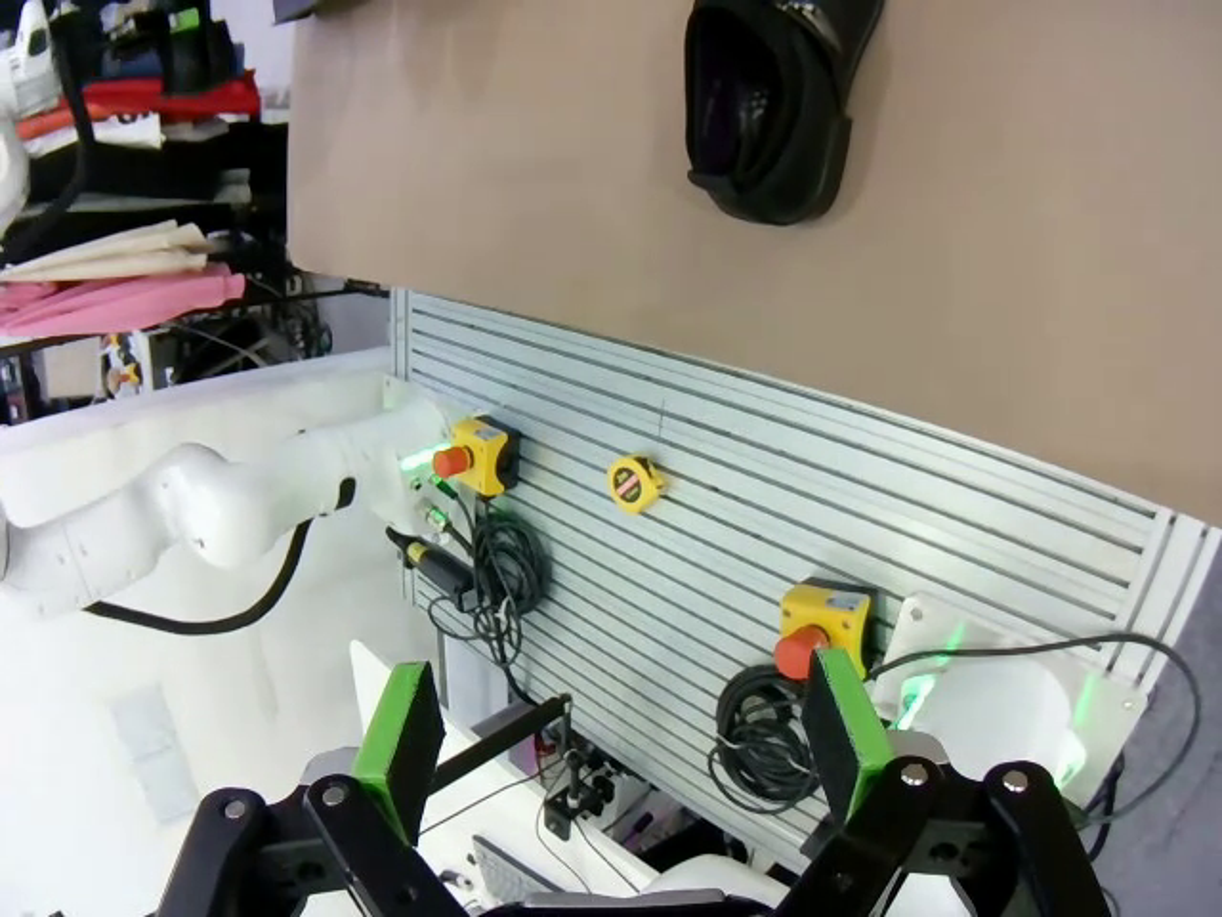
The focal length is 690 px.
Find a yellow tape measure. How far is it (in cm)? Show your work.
Location: (634, 482)
Endpoints: (616, 460), (650, 504)
Span in pixels = sqrt((650 - 616)^2 + (504 - 460)^2) = 56 px
Physical span ≈ 5.9 cm
Depth = focal length * physical span / span in pixels = 690 * 5.9 / 56 = 72.7 cm
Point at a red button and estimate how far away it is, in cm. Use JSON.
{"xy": [451, 463], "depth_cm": 83.0}
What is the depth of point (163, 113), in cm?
126.1
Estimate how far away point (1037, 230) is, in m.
0.319
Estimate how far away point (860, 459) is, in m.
0.575
